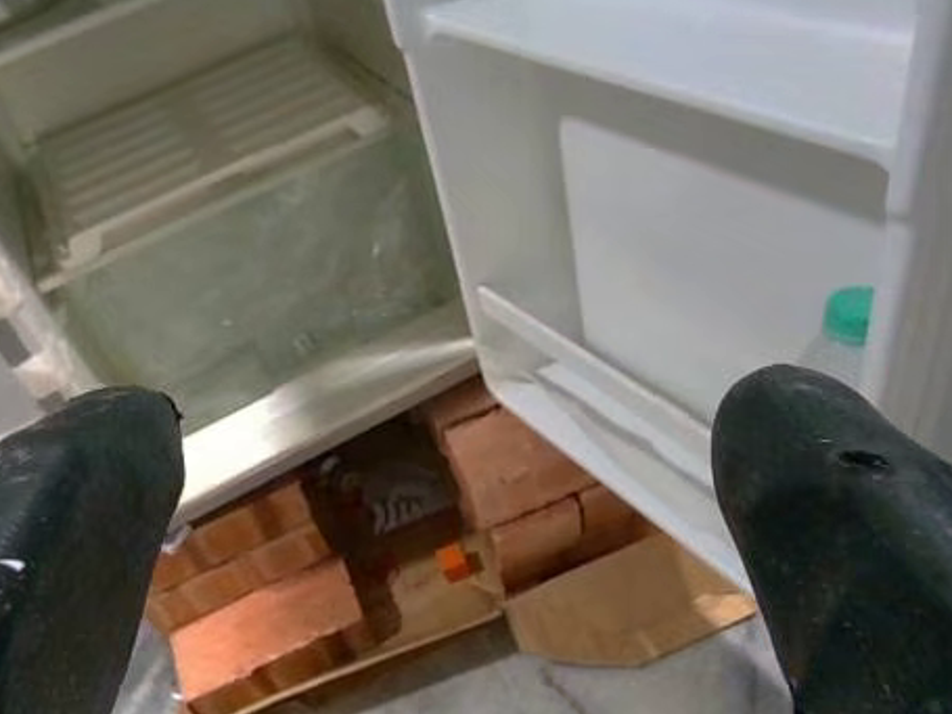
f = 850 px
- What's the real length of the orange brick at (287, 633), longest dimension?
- 0.207 metres.
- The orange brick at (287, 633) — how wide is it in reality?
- Best guess: 0.109 metres.
